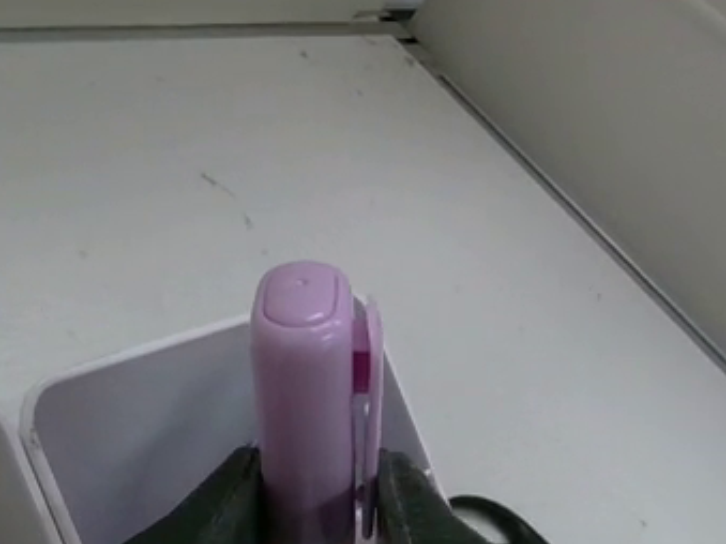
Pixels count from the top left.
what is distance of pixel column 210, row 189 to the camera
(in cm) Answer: The depth is 44.0 cm.
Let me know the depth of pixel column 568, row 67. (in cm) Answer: It's roughly 68.1 cm from the lens.
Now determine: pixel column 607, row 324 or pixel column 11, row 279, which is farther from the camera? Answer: pixel column 607, row 324
